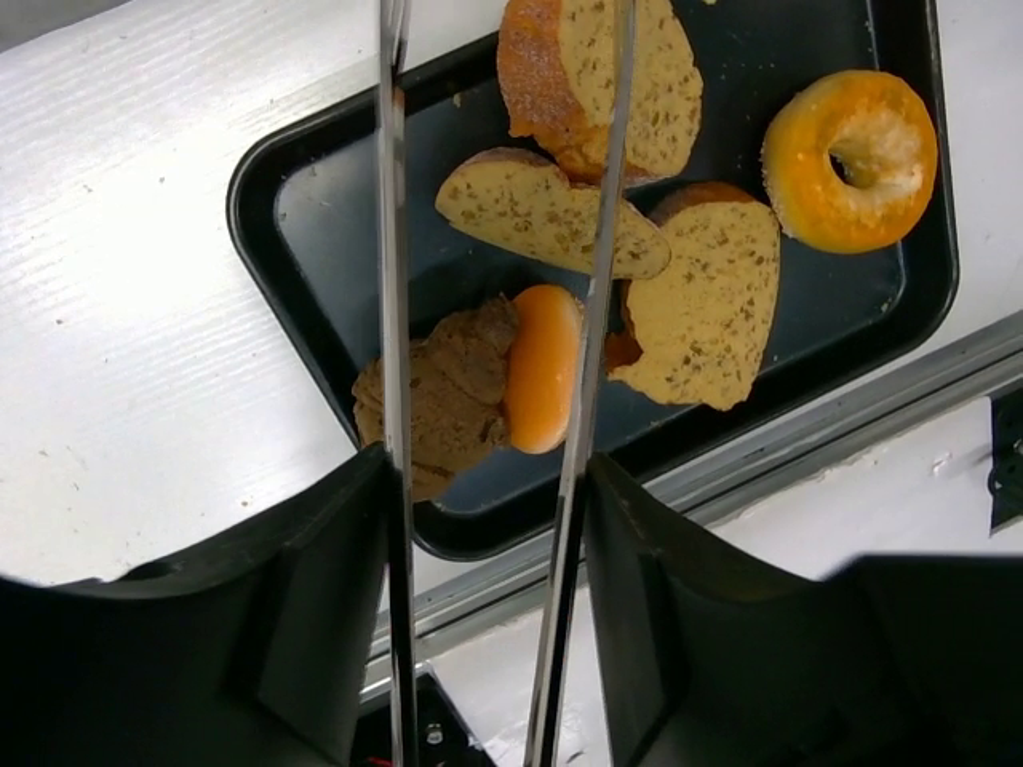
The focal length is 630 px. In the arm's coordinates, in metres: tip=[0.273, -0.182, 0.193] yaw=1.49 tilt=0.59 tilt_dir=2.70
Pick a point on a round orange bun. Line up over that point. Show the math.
Round orange bun: pixel (545, 350)
Spot straight below the gripper: (420, 306)
Offset right in the image ≈ 0.053 m
Offset up in the image ≈ -0.014 m
Image right, in the arm's axes = (cos(yaw), sin(yaw)) = (cos(1.49), sin(1.49)) = (0.081, 0.997)
Image up, in the arm's axes = (-sin(yaw), cos(yaw)) = (-0.997, 0.081)
Move = offset right × image right + offset up × image up = 0.053 × (0.081, 0.997) + (-0.014) × (-0.997, 0.081) = (0.018, 0.052) m
Target = tip + move = (0.273, -0.182) + (0.018, 0.052) = (0.291, -0.130) m
Distance to move = √(0.018² + 0.052²) = 0.055 m
Lined up to begin with (within 0.02 m)? 0.055 ≥ 0.02, so no
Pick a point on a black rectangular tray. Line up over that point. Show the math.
Black rectangular tray: pixel (854, 312)
Spot straight below the gripper: (420, 306)
Offset right in the image ≈ 0.258 m
Offset up in the image ≈ -0.014 m
Image right, in the arm's axes = (cos(yaw), sin(yaw)) = (cos(1.49), sin(1.49)) = (0.081, 0.997)
Image up, in the arm's axes = (-sin(yaw), cos(yaw)) = (-0.997, 0.081)
Move = offset right × image right + offset up × image up = 0.258 × (0.081, 0.997) + (-0.014) × (-0.997, 0.081) = (0.035, 0.256) m
Target = tip + move = (0.273, -0.182) + (0.035, 0.256) = (0.308, 0.074) m
Distance to move = √(0.035² + 0.256²) = 0.258 m
Lined up to begin with (within 0.02 m)? 0.258 ≥ 0.02, so no
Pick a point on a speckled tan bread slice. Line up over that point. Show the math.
Speckled tan bread slice: pixel (691, 347)
Spot straight below the gripper: (420, 306)
Offset right in the image ≈ 0.139 m
Offset up in the image ≈ -0.023 m
Image right, in the arm's axes = (cos(yaw), sin(yaw)) = (cos(1.49), sin(1.49)) = (0.081, 0.997)
Image up, in the arm's axes = (-sin(yaw), cos(yaw)) = (-0.997, 0.081)
Move = offset right × image right + offset up × image up = 0.139 × (0.081, 0.997) + (-0.023) × (-0.997, 0.081) = (0.034, 0.137) m
Target = tip + move = (0.273, -0.182) + (0.034, 0.137) = (0.307, -0.045) m
Distance to move = √(0.034² + 0.137²) = 0.141 m
Lined up to begin with (within 0.02 m)? 0.141 ≥ 0.02, so no
